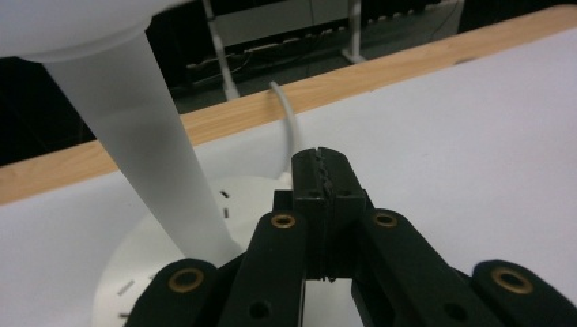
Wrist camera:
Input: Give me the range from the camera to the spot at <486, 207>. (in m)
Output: It's about 0.177 meters away.
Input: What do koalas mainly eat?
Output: Koalas mainly eat eucalyptus leaves.
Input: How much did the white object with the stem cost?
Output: I can't tell its price from the photo.
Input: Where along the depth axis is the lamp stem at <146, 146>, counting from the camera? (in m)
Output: It's roughly 0.082 meters from the lens.
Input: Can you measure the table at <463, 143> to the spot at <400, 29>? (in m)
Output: 2.170 meters
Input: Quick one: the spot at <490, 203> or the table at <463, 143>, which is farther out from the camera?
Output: Farther: the table at <463, 143>
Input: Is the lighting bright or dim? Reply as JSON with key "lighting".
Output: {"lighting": "dim"}
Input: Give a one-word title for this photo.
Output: Gripper
